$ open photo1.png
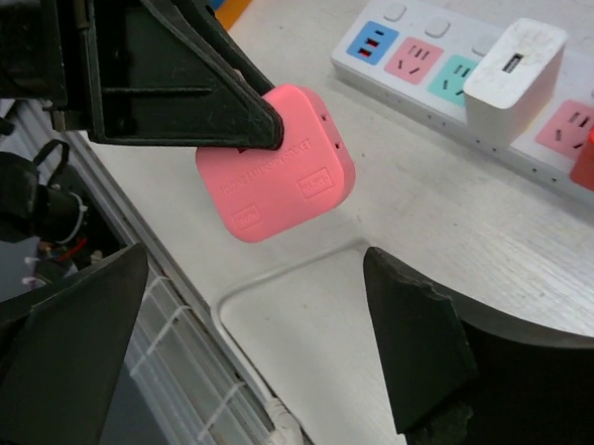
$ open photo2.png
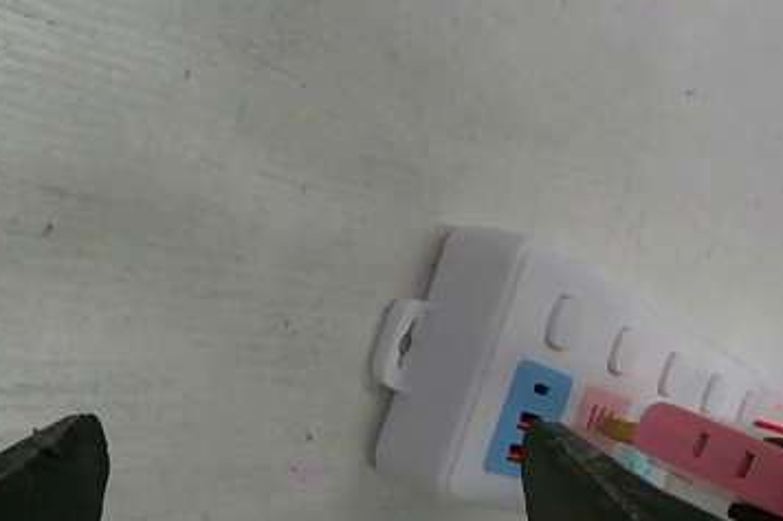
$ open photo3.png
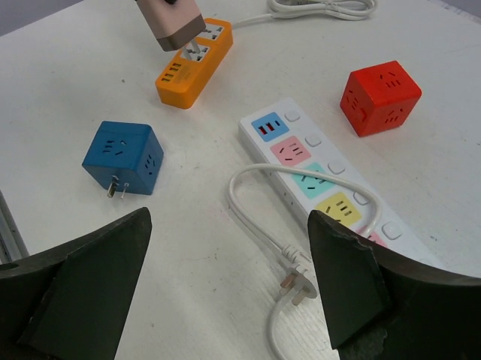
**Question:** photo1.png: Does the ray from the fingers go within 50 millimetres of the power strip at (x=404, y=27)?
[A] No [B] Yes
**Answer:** [A]

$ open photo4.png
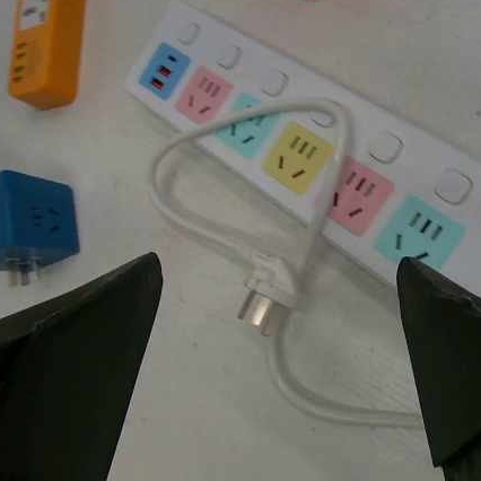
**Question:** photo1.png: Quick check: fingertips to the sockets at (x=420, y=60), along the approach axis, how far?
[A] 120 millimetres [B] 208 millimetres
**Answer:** [B]

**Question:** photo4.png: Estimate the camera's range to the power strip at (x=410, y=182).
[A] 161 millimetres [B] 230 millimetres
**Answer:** [B]

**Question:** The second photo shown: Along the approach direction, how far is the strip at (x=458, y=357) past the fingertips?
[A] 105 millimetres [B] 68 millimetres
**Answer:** [B]

